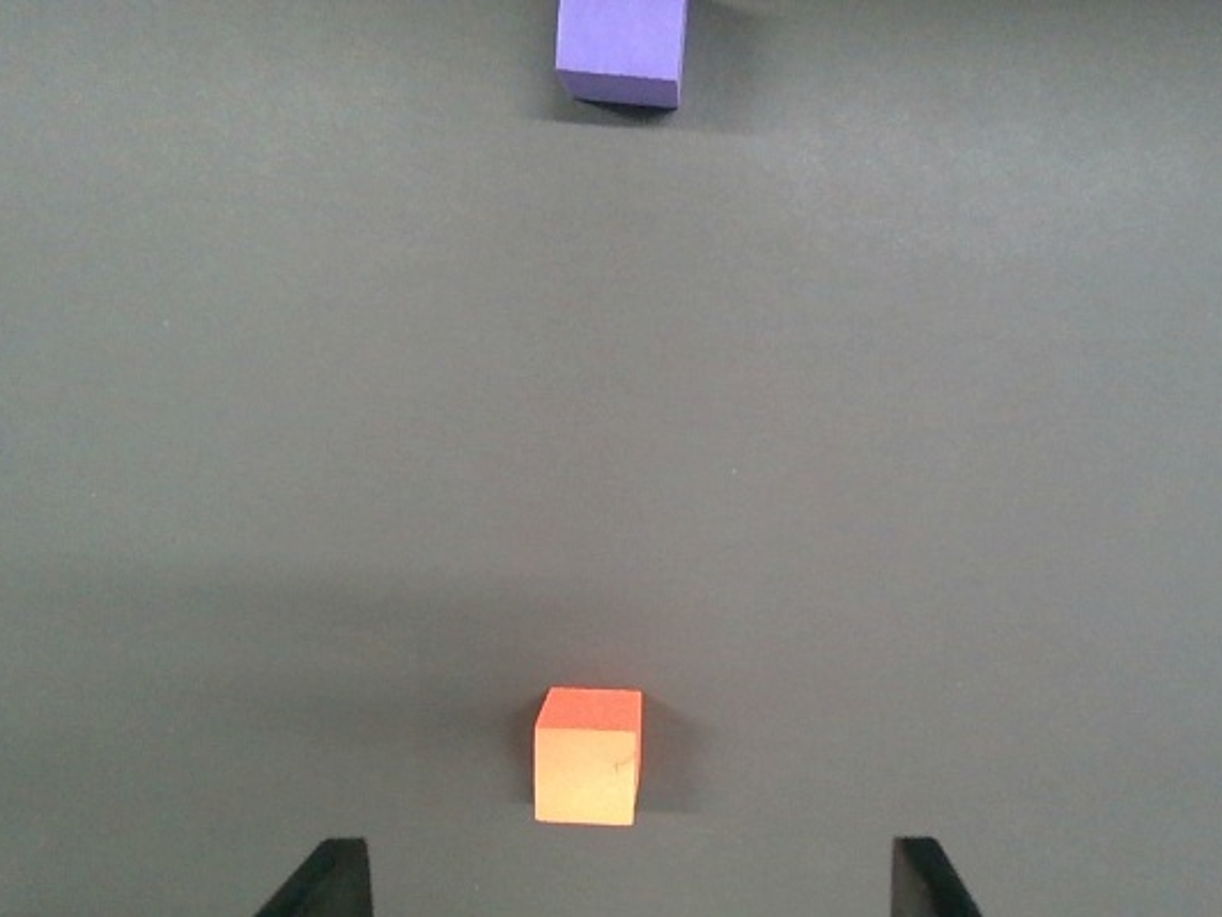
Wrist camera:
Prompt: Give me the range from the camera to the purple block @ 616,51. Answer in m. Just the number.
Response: 0.435

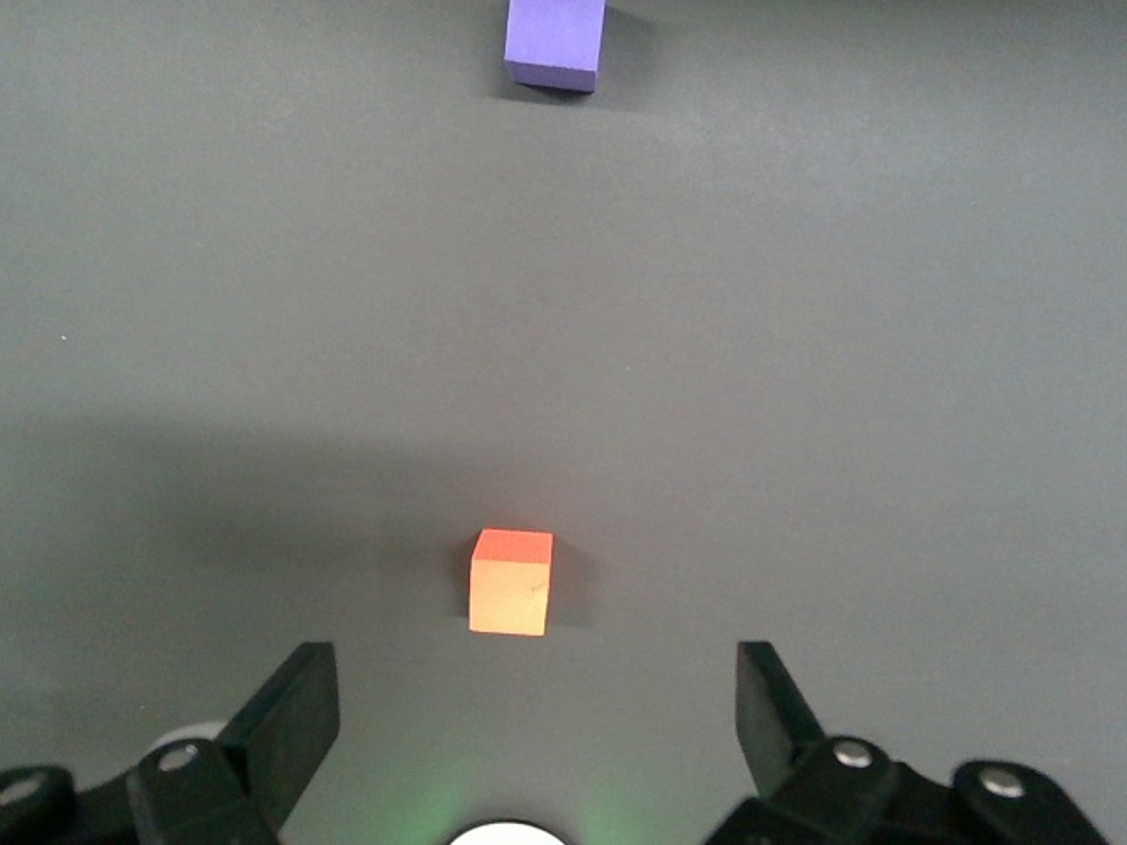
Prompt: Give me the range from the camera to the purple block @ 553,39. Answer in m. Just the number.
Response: 0.439

